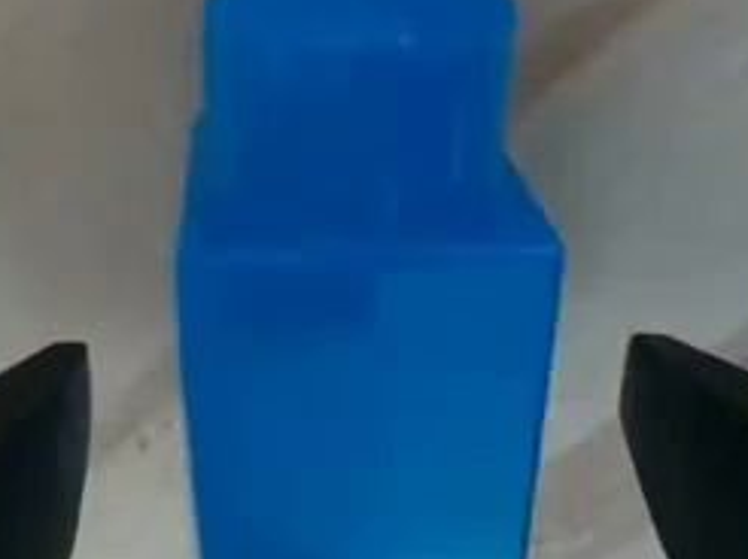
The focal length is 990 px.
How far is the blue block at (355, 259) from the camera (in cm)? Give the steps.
Physical size ≈ 3.0 cm
Edges: (174, 263), (563, 256)
Size in pixels = √((563 − 174)² + (263 − 256)²) = 389 px
Distance from the camera = focal length × physical size / size in pixels = 990 × 3.0 / 389 = 7.6 cm
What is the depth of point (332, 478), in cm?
8.7
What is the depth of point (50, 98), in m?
0.106
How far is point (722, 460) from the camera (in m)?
0.085
